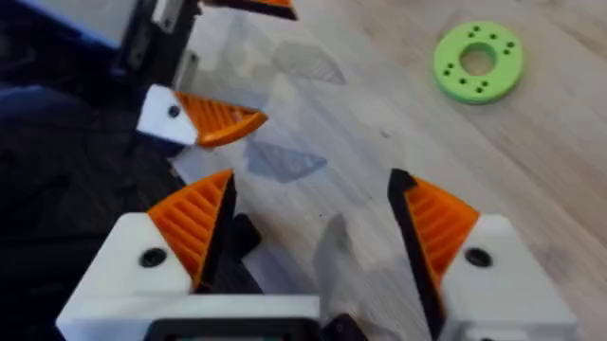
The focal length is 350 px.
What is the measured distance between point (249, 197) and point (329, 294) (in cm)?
15.3

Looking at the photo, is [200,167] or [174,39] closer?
[174,39]

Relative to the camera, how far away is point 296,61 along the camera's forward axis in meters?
0.452

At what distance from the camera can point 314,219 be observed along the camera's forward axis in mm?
417

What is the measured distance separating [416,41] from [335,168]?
179 mm

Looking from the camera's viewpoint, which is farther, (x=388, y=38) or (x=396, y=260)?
(x=388, y=38)

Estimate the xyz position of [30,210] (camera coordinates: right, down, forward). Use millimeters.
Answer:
(-1294, 215, 1619)

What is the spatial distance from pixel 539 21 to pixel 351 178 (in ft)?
0.872

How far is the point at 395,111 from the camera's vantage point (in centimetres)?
40.7

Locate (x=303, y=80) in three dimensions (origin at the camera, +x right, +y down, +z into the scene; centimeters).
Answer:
(-0.6, -10.9, 44.6)

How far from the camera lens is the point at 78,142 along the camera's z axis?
160.6cm

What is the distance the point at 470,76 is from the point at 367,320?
0.289 metres

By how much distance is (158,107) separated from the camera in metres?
0.275

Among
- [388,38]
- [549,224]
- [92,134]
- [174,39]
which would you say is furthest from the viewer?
[92,134]

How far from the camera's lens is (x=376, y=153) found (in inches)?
15.99

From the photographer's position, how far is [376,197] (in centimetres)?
40.0

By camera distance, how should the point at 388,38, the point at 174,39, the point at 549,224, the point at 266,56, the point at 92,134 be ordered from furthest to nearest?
the point at 92,134 → the point at 266,56 → the point at 388,38 → the point at 549,224 → the point at 174,39

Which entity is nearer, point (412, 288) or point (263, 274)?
point (412, 288)

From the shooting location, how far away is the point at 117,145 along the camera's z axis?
5.064ft

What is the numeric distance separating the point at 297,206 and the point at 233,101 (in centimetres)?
16.9

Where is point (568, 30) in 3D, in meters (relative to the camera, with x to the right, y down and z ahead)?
(0.276, -0.142, 0.366)

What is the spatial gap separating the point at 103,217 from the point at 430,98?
5.022 feet

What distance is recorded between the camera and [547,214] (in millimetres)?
349
